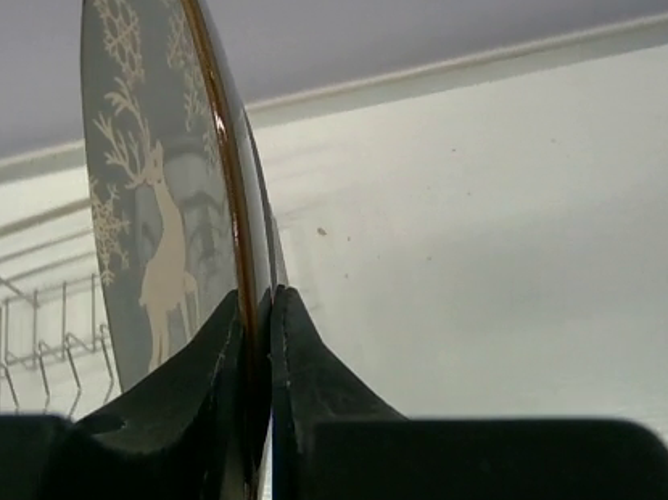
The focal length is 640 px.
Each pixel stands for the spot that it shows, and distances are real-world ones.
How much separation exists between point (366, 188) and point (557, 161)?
6.17 inches

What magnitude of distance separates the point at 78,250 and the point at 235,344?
0.549m

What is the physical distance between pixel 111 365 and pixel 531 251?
0.365 m

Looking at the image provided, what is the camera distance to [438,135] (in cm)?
55.7

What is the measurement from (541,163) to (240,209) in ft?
1.466

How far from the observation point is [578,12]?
1.791ft

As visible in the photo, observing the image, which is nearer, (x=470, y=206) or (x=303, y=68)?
(x=470, y=206)

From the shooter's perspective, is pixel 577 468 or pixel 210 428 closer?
pixel 577 468

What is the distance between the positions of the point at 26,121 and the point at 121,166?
17.14 inches

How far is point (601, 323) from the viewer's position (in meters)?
0.469

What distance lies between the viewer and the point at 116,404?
81mm

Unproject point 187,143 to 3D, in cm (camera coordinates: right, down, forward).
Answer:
(-4.5, -3.3, 19.3)

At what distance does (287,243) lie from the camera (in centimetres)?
55.4

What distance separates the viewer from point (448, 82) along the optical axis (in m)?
0.579

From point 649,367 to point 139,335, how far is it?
1.172 feet

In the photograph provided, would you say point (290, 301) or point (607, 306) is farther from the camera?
point (607, 306)

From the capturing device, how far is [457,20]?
538 millimetres

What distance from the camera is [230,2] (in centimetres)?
48.9

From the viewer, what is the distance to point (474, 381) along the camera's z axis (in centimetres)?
47.4

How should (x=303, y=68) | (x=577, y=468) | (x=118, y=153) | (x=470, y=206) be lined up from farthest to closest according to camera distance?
(x=303, y=68) > (x=470, y=206) > (x=118, y=153) > (x=577, y=468)

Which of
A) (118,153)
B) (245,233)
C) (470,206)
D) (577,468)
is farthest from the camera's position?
(470,206)

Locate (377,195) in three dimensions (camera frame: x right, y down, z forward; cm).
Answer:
(3.6, -4.7, 55.0)

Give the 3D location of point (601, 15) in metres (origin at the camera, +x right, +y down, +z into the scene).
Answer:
(0.229, -0.202, 0.551)
